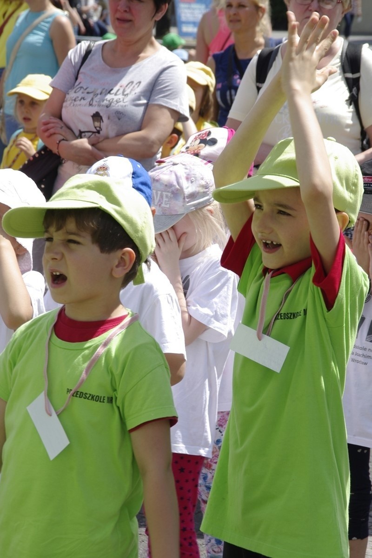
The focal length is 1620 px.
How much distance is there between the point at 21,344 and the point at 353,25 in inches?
1987

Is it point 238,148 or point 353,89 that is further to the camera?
point 353,89

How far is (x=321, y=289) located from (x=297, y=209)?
0.32 metres

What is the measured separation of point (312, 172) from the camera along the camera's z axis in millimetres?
4395

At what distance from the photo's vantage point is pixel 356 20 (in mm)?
54031

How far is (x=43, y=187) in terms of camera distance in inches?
355

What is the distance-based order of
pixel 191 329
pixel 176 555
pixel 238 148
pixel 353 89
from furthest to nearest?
pixel 353 89 → pixel 191 329 → pixel 238 148 → pixel 176 555

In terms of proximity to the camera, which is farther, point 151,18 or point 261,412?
point 151,18

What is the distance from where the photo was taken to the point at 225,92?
1127 centimetres

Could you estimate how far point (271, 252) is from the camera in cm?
498

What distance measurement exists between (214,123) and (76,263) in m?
7.55

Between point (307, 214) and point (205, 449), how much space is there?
6.87 ft

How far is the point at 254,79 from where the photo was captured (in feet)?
27.1

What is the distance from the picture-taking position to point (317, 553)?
453 centimetres

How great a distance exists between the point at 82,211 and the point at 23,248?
2.00 m

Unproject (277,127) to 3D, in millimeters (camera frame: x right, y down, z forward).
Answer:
(459, -761, 8133)

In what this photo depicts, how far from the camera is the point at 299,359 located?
477cm

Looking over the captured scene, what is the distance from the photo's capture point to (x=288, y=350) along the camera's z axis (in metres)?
4.77

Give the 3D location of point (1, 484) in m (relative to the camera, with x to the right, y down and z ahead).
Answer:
(-0.51, 0.56, 4.44)

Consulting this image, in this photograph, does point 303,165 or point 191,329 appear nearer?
point 303,165

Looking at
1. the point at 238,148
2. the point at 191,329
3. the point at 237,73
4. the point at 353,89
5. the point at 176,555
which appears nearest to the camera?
the point at 176,555

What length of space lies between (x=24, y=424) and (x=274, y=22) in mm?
49874

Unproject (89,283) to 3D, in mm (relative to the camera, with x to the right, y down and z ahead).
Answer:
(-268, 14, 4484)
